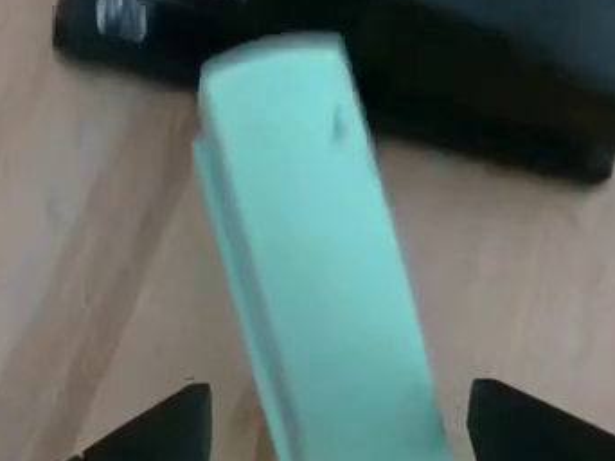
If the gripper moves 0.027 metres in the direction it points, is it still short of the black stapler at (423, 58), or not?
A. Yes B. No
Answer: A.
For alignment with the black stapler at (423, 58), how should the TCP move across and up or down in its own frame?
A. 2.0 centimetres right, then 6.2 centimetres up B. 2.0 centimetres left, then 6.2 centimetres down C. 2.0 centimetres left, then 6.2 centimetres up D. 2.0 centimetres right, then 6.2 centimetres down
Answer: A.
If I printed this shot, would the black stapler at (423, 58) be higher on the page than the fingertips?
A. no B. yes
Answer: B.
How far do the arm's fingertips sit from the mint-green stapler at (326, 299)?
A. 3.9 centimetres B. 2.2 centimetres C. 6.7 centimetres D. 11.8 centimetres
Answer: B.
